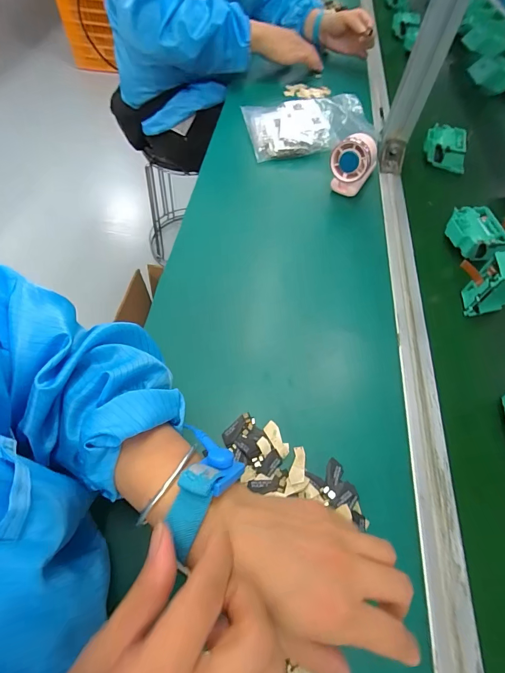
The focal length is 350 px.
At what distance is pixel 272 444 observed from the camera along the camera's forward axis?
34.6cm

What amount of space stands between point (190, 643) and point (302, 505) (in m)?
0.100

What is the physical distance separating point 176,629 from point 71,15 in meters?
2.804

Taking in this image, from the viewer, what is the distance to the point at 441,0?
46.5 centimetres

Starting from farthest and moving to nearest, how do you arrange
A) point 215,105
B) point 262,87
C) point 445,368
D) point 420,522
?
point 215,105 > point 262,87 > point 445,368 > point 420,522

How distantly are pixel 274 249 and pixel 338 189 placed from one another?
0.139 meters

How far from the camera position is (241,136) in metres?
0.637

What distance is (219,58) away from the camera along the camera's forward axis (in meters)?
0.709

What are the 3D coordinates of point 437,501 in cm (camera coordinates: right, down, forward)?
(17.2, 15.3, 32.9)

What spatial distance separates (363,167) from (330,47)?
0.543m

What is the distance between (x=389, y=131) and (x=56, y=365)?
0.632m

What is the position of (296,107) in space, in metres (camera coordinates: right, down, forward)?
(0.079, -0.410, 0.632)

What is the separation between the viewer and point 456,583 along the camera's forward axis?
294 mm

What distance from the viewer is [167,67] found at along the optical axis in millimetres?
777

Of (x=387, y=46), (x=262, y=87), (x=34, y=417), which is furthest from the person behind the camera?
(x=387, y=46)

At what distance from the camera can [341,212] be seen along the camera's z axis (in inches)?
22.47

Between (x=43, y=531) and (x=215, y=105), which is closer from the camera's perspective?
(x=43, y=531)

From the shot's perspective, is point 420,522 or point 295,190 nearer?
point 420,522

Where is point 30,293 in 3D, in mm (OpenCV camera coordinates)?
(-168, -32, 266)

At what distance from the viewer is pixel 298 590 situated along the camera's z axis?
178 millimetres

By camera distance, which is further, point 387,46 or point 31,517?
point 387,46

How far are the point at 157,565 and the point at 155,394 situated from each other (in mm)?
102

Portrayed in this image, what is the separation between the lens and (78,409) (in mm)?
245
